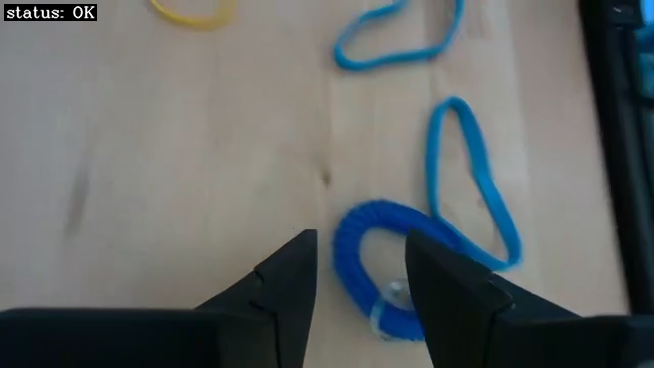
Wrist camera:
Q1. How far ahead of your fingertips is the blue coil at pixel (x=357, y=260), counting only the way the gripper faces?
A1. 0.4 in ahead.

